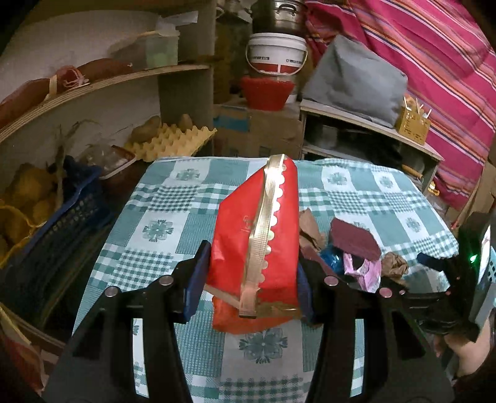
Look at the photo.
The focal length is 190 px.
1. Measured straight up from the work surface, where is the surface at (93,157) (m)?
0.034 m
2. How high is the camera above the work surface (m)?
0.209 m
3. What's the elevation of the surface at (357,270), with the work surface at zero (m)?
0.058 m
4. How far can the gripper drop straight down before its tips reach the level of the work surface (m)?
0.098 m
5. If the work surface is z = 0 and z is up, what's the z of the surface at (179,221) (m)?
0.000 m
